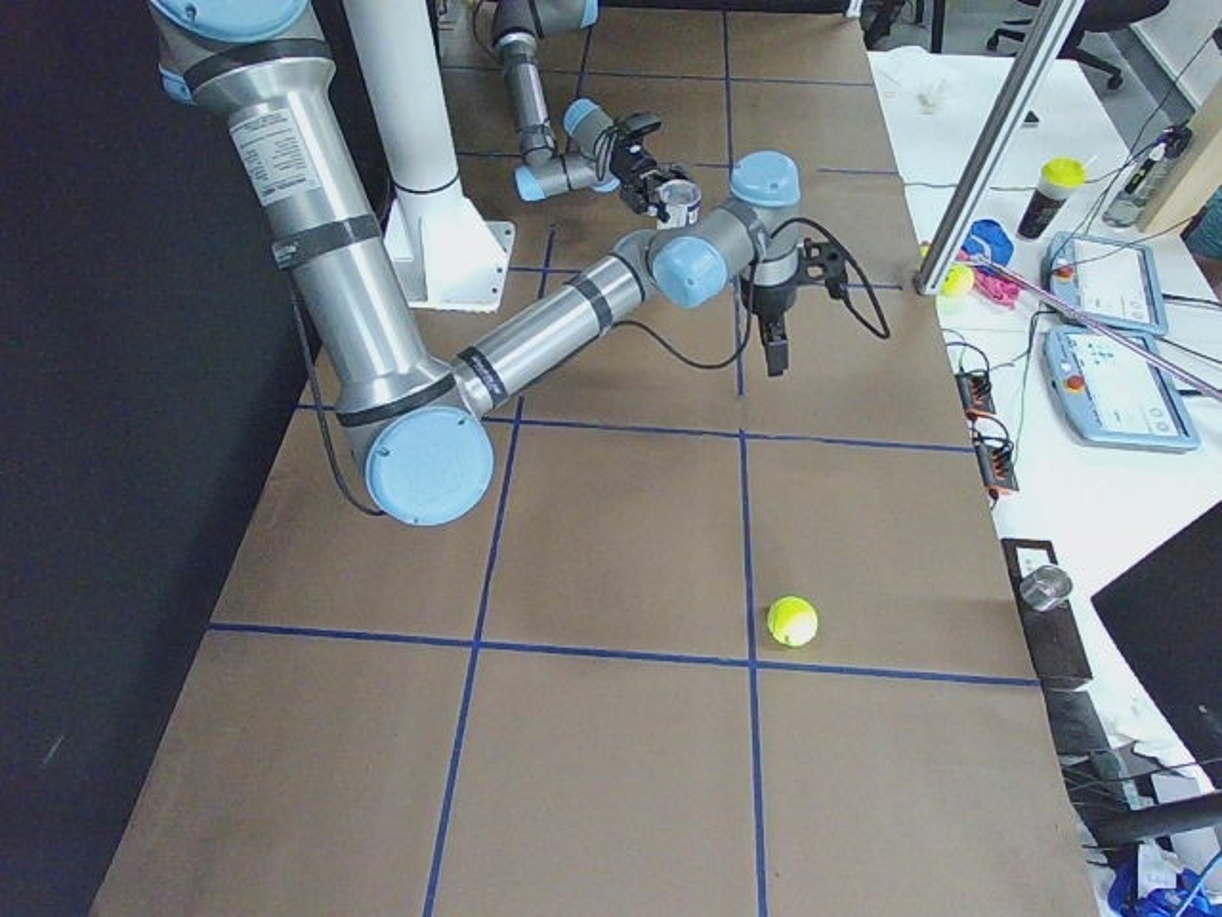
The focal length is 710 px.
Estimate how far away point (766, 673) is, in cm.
99.9
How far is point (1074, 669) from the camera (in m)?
1.038
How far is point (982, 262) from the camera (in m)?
1.616
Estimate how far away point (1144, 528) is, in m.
1.246
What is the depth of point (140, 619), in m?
1.026
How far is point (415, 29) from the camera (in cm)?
106.1
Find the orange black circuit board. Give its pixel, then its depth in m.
(999, 472), 1.276 m
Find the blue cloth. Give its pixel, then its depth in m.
(984, 237), 1.673 m
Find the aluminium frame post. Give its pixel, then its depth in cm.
(1047, 37), 102.5 cm
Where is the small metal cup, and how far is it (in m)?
(1045, 587), 1.081 m
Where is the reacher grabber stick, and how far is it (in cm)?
(1215, 390), 137.9 cm
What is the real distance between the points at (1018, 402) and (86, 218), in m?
1.548
